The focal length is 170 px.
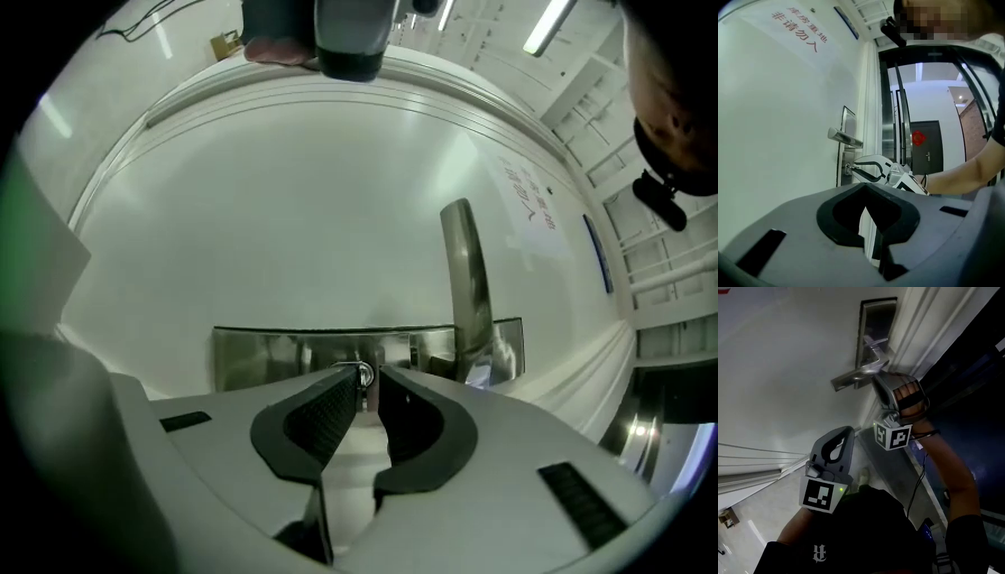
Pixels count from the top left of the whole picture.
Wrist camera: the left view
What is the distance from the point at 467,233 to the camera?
0.317 ft

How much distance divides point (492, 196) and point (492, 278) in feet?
0.453

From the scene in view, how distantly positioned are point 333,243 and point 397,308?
0.266 ft

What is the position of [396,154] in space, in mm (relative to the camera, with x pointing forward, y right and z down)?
(196, 48, -180)

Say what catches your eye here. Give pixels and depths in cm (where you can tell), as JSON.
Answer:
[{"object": "small silver key", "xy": [363, 377]}, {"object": "plate", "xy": [270, 352], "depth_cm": 11.8}]

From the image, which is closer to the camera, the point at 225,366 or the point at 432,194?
the point at 225,366

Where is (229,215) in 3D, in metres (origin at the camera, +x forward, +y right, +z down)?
(0.148, -0.143, -0.075)

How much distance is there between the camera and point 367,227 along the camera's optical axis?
15.9cm

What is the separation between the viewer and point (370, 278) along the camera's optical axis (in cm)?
14.6

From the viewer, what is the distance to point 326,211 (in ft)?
0.524

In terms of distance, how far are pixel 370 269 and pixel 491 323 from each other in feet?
0.327

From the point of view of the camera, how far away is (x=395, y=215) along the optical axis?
16.6 cm

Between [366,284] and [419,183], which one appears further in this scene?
[419,183]

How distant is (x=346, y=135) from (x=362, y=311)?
251mm

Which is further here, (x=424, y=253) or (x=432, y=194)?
(x=432, y=194)

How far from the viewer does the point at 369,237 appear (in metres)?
0.157

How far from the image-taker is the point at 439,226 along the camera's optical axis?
0.555ft

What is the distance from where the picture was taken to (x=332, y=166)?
17.8 cm
